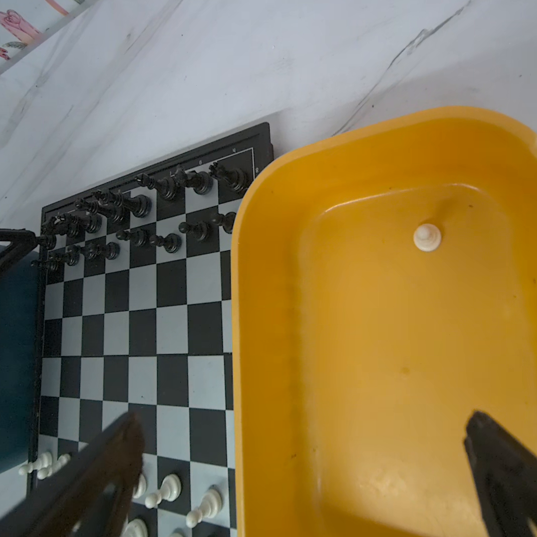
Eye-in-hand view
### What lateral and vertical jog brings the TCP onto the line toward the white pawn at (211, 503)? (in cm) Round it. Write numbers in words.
Left six centimetres, down seventeen centimetres.

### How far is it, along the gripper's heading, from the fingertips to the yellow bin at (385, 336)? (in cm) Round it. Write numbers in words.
Ten centimetres.

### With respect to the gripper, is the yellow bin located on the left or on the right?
Right.

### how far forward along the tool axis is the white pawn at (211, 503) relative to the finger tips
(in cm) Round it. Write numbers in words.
Seven centimetres.

